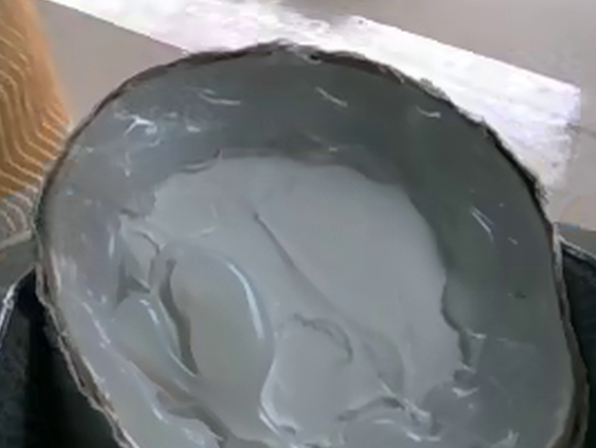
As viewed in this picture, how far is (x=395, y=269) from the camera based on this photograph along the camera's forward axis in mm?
89

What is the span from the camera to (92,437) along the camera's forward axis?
0.074 meters

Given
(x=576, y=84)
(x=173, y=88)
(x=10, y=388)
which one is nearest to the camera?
(x=10, y=388)

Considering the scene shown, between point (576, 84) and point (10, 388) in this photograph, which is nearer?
point (10, 388)

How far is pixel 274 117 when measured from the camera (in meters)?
0.096

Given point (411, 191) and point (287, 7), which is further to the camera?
point (287, 7)

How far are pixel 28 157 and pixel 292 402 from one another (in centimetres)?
19.2

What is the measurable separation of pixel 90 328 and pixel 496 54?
28.9cm

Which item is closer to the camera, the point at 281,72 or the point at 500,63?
the point at 281,72

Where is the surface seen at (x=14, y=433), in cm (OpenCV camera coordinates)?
(-2.3, 1.7, 7.2)

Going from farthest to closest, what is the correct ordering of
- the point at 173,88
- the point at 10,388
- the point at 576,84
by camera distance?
the point at 576,84 > the point at 173,88 > the point at 10,388

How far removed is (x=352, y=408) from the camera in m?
0.080

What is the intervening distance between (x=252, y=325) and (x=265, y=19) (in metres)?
0.288

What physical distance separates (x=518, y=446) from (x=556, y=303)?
0.049 ft

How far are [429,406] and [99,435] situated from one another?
1.15 inches

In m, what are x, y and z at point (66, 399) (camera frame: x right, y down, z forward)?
(-0.020, 0.015, 0.077)

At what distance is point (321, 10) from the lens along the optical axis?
361mm

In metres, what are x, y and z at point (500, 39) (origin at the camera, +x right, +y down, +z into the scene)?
(0.078, -0.072, 0.348)

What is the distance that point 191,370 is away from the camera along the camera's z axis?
0.078 metres

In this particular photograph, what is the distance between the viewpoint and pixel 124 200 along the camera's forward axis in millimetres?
86

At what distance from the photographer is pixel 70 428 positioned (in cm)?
7.7

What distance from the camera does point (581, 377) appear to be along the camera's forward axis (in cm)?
8.3
